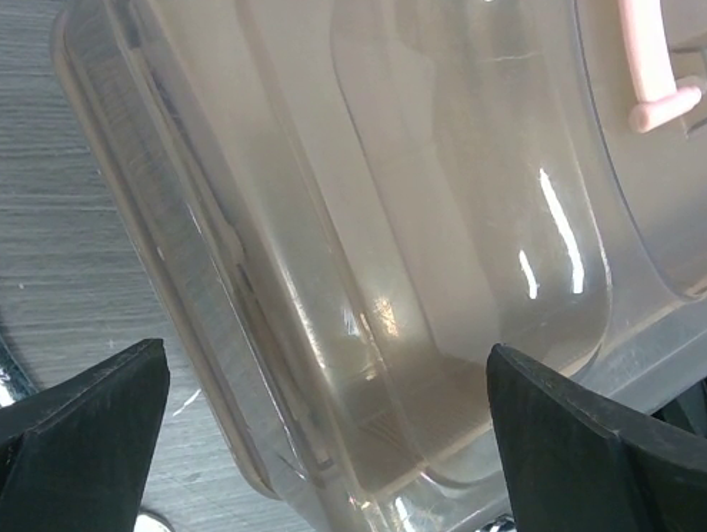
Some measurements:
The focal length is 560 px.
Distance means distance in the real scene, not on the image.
As the crow flies, the point at (614, 426) to the point at (154, 412) is 10 cm.
Comparing the point at (619, 391) with the point at (154, 412), the object at greater depth is the point at (619, 391).
The point at (657, 495) and the point at (619, 391) are 12 cm apart.
